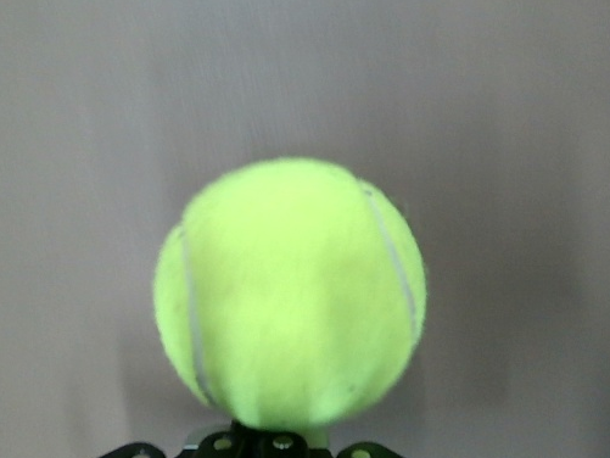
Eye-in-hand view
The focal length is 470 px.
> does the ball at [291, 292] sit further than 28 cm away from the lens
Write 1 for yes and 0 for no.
0
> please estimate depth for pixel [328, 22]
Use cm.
Looks like 13.8 cm.
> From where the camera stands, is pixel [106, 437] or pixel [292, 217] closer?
Pixel [292, 217] is nearer.
